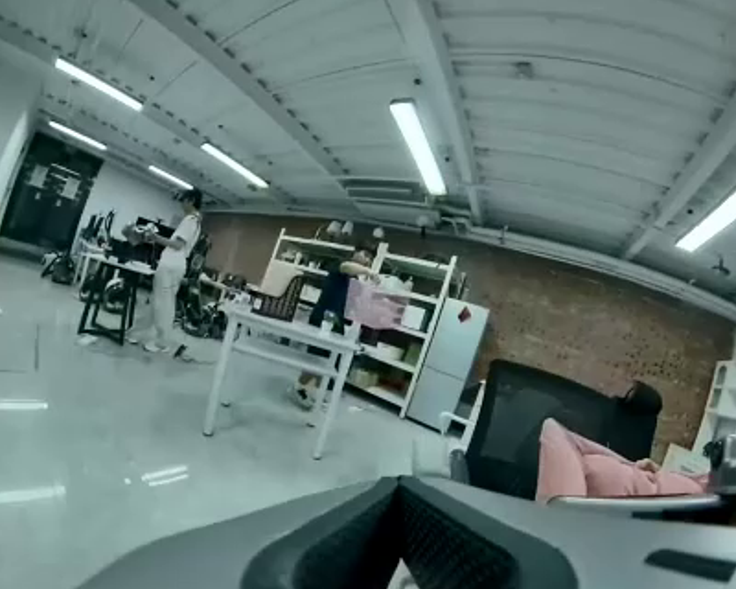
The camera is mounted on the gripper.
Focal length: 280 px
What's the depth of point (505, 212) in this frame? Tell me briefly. The camera's distance to point (505, 212) comes out to 3.32 m.
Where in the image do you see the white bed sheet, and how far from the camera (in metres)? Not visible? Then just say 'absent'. absent
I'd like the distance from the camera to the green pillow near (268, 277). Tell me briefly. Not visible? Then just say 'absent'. absent
